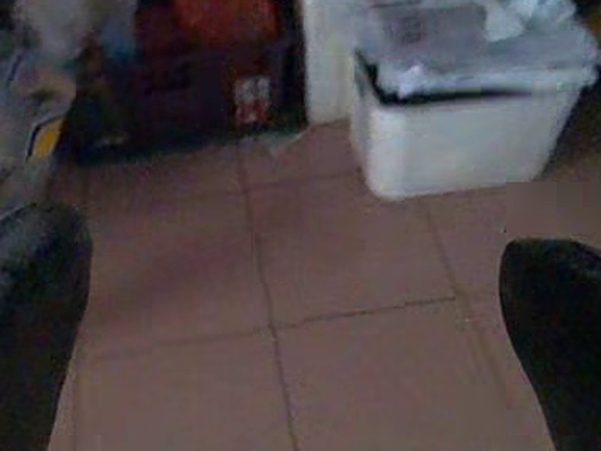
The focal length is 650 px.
Depth reading at the spot at pixel <81, 43>?
A) 68.6 cm
B) 100.8 cm
B
Depth reading at the spot at pixel <533, 263>?
A) 3.3 cm
B) 9.6 cm
C) 16.4 cm
D) 5.6 cm
B
Depth reading at the spot at pixel <317, 70>?
A) 332.7 cm
B) 158.5 cm
C) 229.7 cm
D) 109.4 cm
D
Depth reading at the spot at pixel <165, 38>?
A) 54.3 cm
B) 103.0 cm
B
Depth reading at the spot at pixel <296, 413>?
A) 85.3 cm
B) 51.2 cm
C) 236.6 cm
D) 142.1 cm
A
Depth reading at the spot at pixel <26, 236>?
A) 8.0 cm
B) 14.6 cm
A
